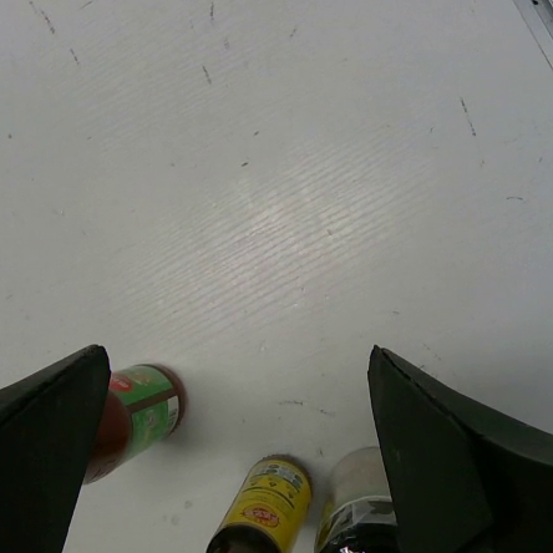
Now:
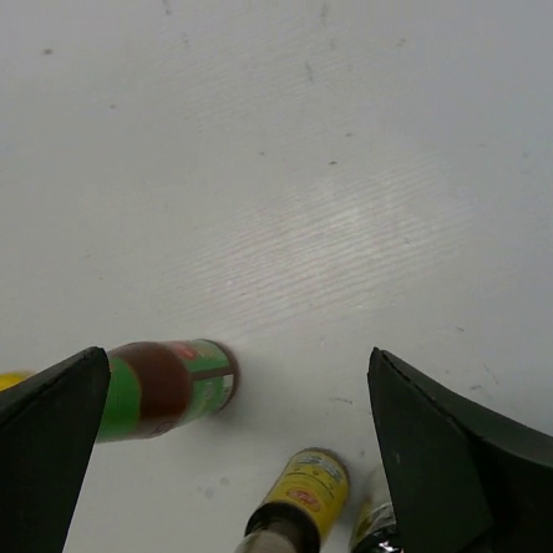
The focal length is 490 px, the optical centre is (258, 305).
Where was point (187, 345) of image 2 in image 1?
[122, 376]
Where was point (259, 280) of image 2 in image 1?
[190, 294]
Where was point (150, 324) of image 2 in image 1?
hidden
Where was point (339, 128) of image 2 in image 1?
[246, 128]
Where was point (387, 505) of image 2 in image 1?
[345, 506]
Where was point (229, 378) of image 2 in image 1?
[174, 400]
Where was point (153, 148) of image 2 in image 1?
[60, 174]
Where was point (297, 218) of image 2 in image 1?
[217, 225]
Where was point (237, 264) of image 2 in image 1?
[164, 281]
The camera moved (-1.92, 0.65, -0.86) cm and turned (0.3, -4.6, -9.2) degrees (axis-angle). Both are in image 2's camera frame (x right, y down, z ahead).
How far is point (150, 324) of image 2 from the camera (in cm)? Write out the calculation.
In image 1: hidden, so can't triangulate
Depth ≈ 36.9 cm
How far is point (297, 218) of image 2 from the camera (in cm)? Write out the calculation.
In image 1: (217, 225)
Lens distortion: small
Corrected for the turn = (217, 225) rotated by (-0.3, 4.6, 9.2) degrees = (269, 225)
Parallax in x = 269 - 297 = -28 px
Pixels from centre = 269 - 258 = 11 px
Depth = (focal length · move right - pixels from centre · move ahead) / parallax = (490 · (-1.92) - 11 · (-0.86)) / (-28) = (-940.8 - (-9.46)) / (-28) = -931.34 / (-28) = 33.3 cm
